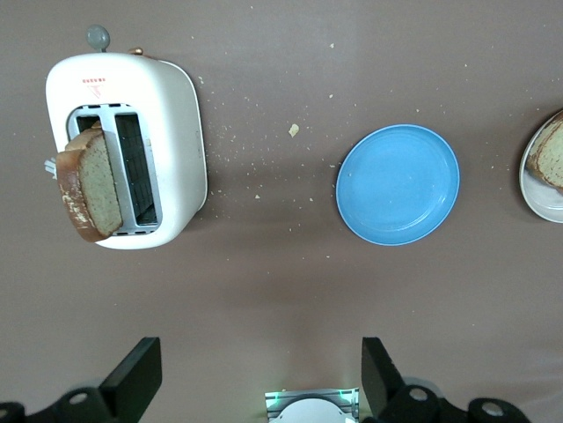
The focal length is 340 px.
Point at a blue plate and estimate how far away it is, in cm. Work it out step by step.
Pixel: (398, 184)
Edge pixels: (336, 185), (458, 185)
Span in the image = 458 - 336 = 122 px
Physical span ≈ 19.8 cm
Distance from the camera = focal length × physical span / span in the image = 340 × 19.8 / 122 = 55.2 cm
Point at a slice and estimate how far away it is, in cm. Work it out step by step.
Pixel: (84, 176)
Edge pixels: (76, 137), (99, 241)
Span in the image = √((99 - 76)² + (241 - 137)²) = 107 px
Physical span ≈ 10.7 cm
Distance from the camera = focal length × physical span / span in the image = 340 × 10.7 / 107 = 34.0 cm
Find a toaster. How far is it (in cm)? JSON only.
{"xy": [142, 97], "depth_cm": 36.0}
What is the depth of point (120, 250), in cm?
59.0
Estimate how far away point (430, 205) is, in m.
0.571
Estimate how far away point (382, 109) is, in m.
0.524
